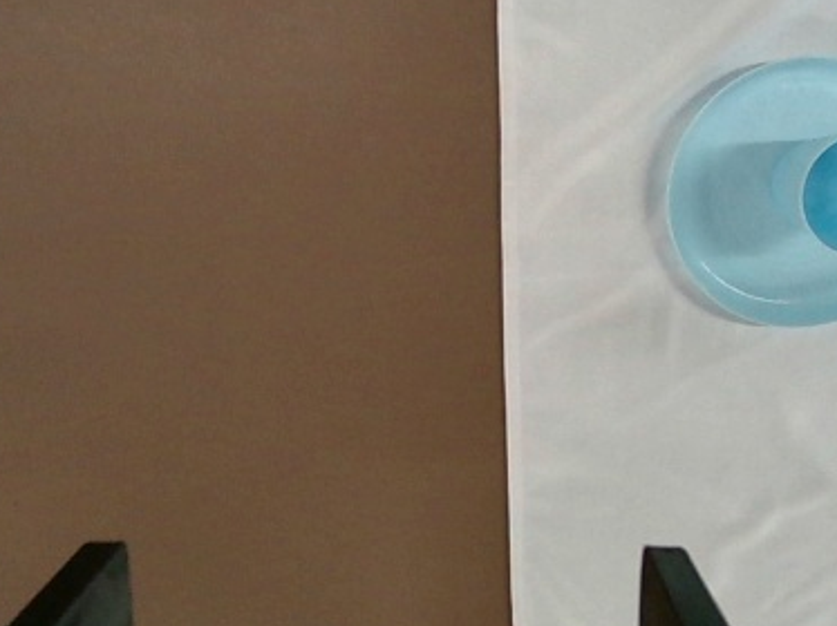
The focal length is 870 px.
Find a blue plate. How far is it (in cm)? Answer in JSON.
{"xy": [786, 282], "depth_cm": 60.9}
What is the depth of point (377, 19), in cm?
59.1
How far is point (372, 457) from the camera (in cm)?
65.8
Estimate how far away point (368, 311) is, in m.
0.63
